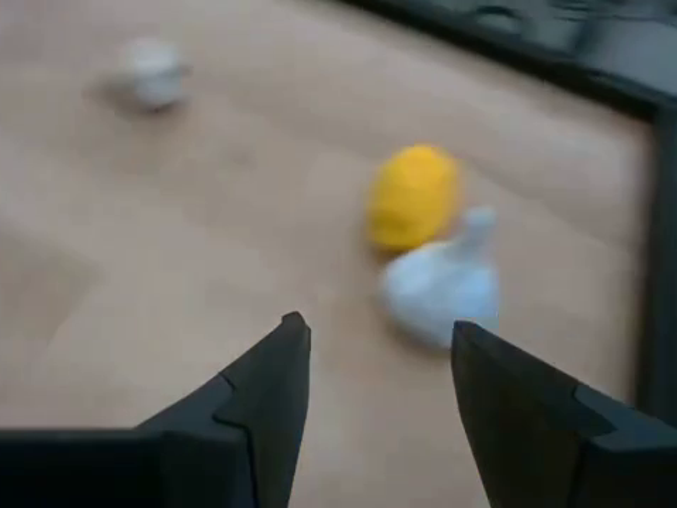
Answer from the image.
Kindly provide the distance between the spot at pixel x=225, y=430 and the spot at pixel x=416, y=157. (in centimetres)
22.3 centimetres

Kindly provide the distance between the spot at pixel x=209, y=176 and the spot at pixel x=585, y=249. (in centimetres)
24.2 centimetres

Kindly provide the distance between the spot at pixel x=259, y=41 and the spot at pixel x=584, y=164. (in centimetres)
26.3 centimetres

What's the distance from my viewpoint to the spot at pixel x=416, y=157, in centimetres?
25.8 centimetres

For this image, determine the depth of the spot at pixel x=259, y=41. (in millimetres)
358 millimetres

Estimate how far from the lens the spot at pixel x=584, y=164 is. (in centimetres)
33.0 centimetres

